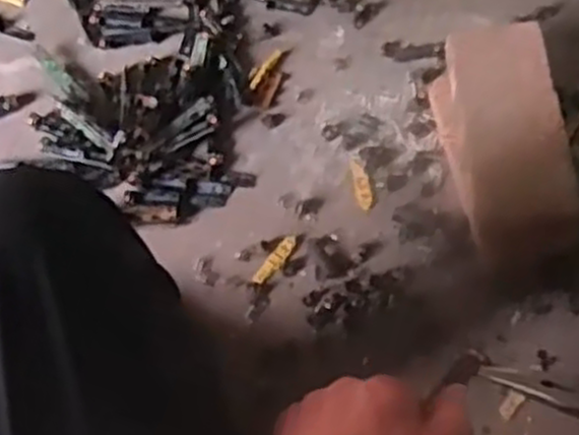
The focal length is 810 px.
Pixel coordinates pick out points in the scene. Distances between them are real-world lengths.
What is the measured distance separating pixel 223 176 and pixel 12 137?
0.23 meters

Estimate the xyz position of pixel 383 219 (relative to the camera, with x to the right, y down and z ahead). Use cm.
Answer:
(9.9, 0.2, 84.8)

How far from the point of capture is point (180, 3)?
0.94 metres

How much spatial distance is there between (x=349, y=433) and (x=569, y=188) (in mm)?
455

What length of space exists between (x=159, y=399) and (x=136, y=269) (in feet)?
0.21

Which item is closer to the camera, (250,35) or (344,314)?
(344,314)

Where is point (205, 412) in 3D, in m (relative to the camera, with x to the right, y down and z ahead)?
(-0.041, 0.096, 0.409)

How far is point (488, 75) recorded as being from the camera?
78.7 centimetres

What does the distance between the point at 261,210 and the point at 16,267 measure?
1.655ft

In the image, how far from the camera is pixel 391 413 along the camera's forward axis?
39.6 cm

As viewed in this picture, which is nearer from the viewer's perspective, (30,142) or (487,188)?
(487,188)

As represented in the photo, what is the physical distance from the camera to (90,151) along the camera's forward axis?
0.88 m

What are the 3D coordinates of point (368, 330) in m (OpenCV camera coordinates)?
(0.078, 0.112, 0.805)

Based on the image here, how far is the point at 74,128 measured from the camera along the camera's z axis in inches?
35.22

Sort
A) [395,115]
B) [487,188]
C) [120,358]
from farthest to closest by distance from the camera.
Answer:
1. [395,115]
2. [487,188]
3. [120,358]

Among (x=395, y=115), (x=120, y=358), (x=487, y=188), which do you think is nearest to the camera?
(x=120, y=358)

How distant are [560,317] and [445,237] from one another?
0.14 m

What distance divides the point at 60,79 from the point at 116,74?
2.43 inches

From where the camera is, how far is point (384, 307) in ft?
2.66

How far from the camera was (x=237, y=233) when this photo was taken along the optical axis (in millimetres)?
855

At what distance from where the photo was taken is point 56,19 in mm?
955

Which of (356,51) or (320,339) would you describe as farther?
(356,51)

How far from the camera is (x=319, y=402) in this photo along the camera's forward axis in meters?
0.41
